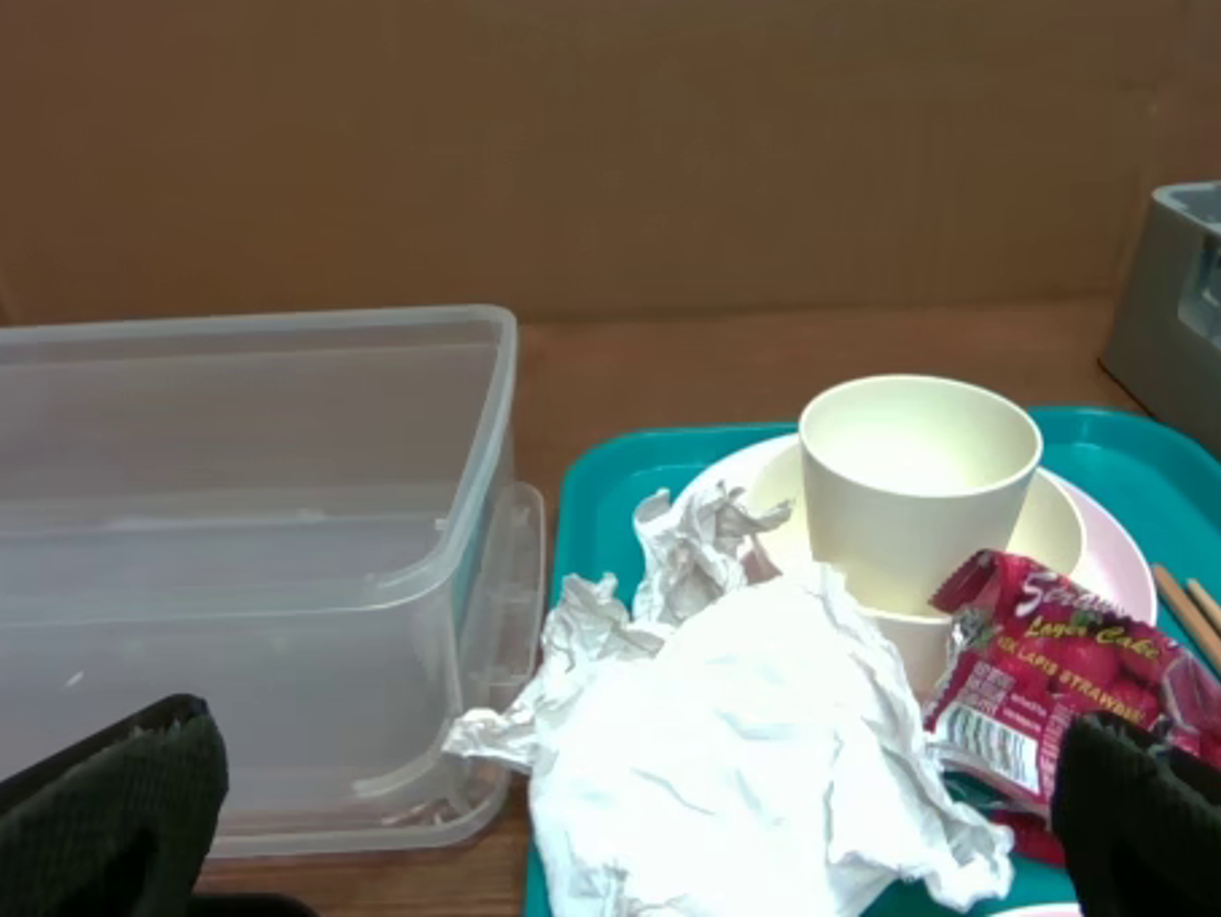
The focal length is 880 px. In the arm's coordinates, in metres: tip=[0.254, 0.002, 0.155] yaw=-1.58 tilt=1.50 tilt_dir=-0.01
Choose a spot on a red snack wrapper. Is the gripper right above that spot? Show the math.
Red snack wrapper: at (1044, 676)
Spot straight below the gripper: below the image
Offset right in the image ≈ 0.117 m
Offset up in the image ≈ 0.122 m
Image right, in the arm's axes = (cos(yaw), sin(yaw)) = (cos(-1.58), sin(-1.58)) = (-0.009, -1.000)
Image up, in the arm's axes = (-sin(yaw), cos(yaw)) = (1.000, -0.009)
Move = offset right × image right + offset up × image up = 0.117 × (-0.009, -1.000) + 0.122 × (1.000, -0.009) = (0.121, -0.118) m
New position = tip + move = (0.254, 0.002) + (0.121, -0.118) = (0.375, -0.116) m
Length of the move = √(0.121² + (-0.118)²) = 0.169 m
Lined up (within 0.02 m)? 0.169 ≥ 0.02, so no
